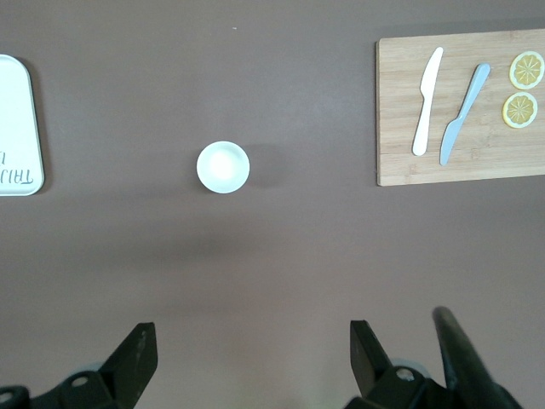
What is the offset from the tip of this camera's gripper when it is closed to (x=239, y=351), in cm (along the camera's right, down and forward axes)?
(-5.6, 21.9, 46.5)

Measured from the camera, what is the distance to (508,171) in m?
0.576

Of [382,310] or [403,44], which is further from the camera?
[382,310]

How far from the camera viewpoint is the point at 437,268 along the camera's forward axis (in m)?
0.615

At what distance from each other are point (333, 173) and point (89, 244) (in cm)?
44.5

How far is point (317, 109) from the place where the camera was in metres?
0.551

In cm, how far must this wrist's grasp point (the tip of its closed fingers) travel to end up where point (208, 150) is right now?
36.4

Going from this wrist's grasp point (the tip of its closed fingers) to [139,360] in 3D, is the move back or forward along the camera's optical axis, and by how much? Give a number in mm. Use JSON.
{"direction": "back", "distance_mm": 34}

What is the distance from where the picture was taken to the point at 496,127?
0.558m

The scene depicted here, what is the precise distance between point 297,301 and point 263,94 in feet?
1.227

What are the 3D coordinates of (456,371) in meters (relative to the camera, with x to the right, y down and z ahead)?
(0.057, 0.052, 0.103)

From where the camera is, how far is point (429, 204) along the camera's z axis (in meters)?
0.590

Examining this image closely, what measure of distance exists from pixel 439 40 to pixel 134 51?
1.610 ft

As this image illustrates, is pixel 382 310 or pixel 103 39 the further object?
pixel 382 310

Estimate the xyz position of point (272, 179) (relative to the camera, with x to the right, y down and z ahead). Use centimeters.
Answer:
(-0.4, -4.6, 57.0)

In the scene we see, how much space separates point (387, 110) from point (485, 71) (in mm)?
172

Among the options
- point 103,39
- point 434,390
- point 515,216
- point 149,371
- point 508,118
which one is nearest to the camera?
point 434,390

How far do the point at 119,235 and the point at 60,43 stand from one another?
320 millimetres

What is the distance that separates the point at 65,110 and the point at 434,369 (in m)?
0.830

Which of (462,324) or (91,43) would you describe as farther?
(462,324)

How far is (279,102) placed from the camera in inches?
21.51

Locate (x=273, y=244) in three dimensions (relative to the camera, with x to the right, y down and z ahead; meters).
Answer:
(-0.001, 0.070, 0.592)

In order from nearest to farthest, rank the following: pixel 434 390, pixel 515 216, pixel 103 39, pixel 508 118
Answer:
pixel 434 390 < pixel 103 39 < pixel 508 118 < pixel 515 216

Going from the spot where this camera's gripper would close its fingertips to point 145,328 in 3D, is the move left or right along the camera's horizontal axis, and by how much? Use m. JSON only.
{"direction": "left", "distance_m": 0.047}

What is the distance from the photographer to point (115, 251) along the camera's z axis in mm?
582

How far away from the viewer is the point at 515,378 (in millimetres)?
669

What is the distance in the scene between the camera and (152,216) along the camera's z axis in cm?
57.3
